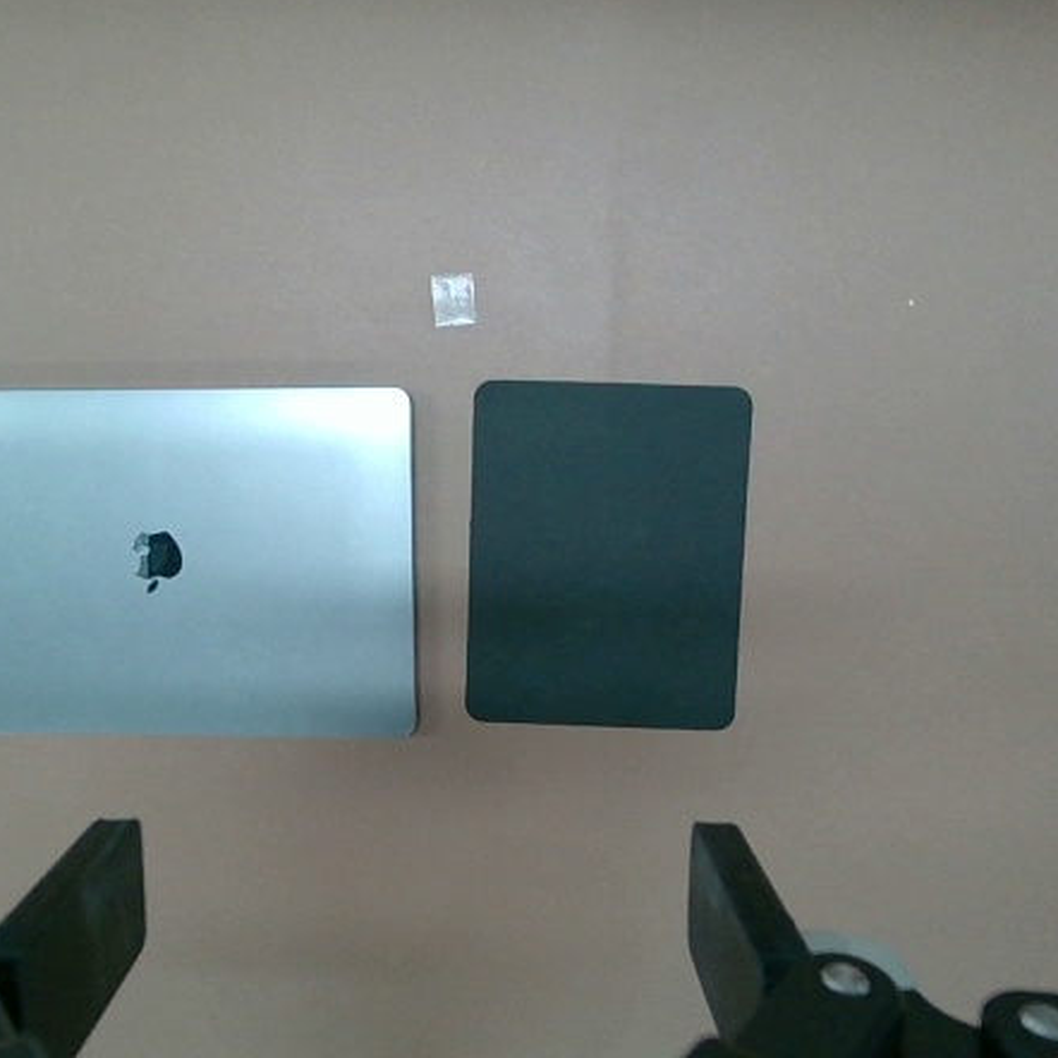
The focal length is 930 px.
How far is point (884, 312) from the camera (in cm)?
53.5
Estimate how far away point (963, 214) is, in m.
0.527
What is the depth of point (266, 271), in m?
0.548
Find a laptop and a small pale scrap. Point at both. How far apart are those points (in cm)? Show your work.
Laptop: at (151, 561), depth ≈ 56.3 cm
Small pale scrap: at (451, 290), depth ≈ 54.5 cm
Offset in the image plane ≈ 24.3 cm
Depth offset = 56.3 − 54.5 = 1.8 cm
Straight-line distance = √(offset in the image plane² + depth offset²) = √(24.3² + 1.8²) = 24.4 cm
